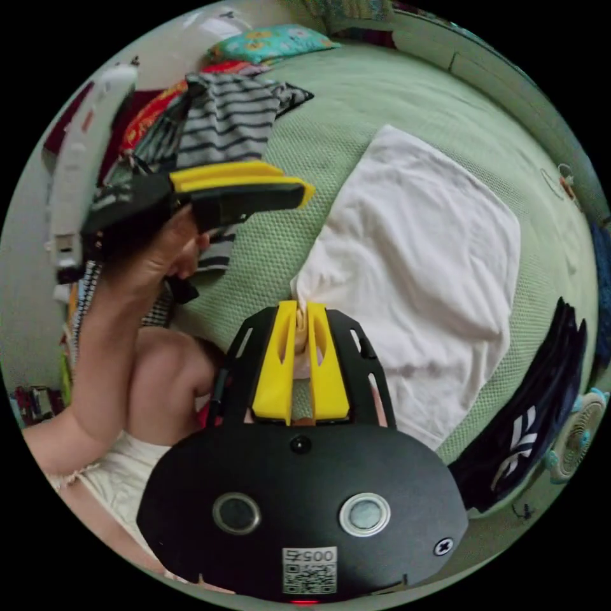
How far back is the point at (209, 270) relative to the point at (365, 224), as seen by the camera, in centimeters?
5.0 centimetres

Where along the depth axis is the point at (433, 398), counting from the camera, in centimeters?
19.2 centimetres

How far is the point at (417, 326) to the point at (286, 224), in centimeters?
23.6 centimetres

